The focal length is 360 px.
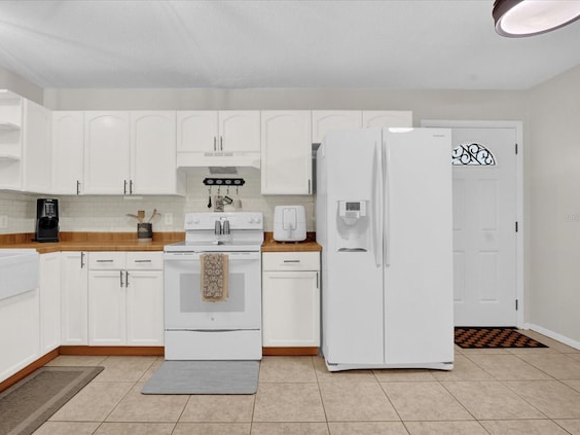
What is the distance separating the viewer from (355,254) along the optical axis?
2748 millimetres

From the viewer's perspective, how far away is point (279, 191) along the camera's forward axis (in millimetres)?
3428

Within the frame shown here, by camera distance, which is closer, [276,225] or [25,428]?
[25,428]

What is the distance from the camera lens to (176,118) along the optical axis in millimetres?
3391

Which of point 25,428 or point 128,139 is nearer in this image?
point 25,428

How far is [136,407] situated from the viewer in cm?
223

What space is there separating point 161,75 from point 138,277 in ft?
6.18

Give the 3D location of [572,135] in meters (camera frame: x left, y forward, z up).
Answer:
(-2.55, 3.41, 0.75)

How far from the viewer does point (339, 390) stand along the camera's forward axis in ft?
8.22

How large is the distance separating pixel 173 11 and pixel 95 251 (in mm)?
1969

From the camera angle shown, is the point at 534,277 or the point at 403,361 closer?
the point at 403,361

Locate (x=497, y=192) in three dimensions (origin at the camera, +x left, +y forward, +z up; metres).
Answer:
(-2.20, 3.96, 0.26)

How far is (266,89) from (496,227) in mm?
2822

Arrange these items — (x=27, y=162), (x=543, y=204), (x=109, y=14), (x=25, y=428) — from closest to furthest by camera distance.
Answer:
(x=25, y=428) < (x=109, y=14) < (x=27, y=162) < (x=543, y=204)

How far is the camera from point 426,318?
2756mm

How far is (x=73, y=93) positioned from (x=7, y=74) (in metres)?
0.58

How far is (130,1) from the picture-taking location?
2.26 meters

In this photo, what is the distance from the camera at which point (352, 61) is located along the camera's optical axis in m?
3.17

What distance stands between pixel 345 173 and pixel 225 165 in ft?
3.90

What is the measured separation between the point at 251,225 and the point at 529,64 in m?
2.89

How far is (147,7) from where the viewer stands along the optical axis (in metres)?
2.33

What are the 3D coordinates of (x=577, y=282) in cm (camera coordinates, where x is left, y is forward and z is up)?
(-256, 335, -58)

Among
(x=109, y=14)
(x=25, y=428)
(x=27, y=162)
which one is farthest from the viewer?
(x=27, y=162)
